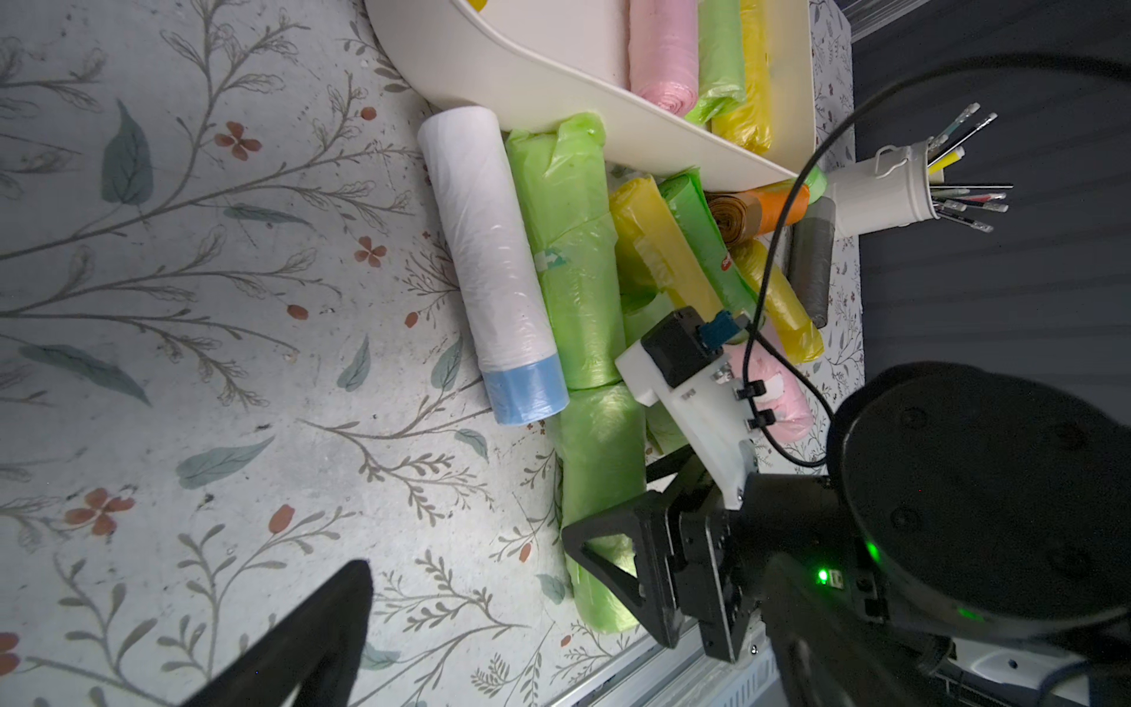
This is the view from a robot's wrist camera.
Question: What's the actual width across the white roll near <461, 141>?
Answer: 3.8 centimeters

